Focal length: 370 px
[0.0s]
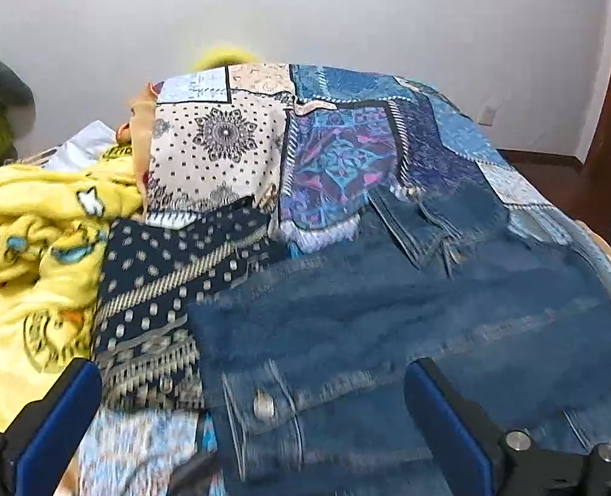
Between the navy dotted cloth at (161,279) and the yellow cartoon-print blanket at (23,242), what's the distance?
about 174 mm
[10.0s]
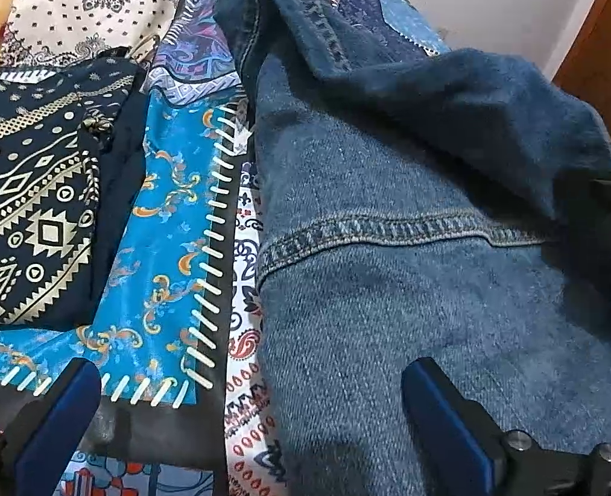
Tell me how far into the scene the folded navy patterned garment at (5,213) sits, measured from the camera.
about 179 mm
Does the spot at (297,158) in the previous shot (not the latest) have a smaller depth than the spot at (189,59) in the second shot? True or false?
false
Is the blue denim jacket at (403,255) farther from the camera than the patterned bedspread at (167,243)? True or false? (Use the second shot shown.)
false
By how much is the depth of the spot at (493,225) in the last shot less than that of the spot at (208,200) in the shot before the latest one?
371 mm
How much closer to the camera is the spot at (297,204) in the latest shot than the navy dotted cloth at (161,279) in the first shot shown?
223 mm
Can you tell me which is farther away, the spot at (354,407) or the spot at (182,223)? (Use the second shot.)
the spot at (182,223)
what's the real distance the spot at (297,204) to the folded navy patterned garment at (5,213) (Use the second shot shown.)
about 189 mm
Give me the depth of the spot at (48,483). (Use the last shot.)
about 57 mm
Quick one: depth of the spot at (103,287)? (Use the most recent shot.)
about 180 mm
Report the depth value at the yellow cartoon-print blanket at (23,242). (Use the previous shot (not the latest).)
about 331 mm
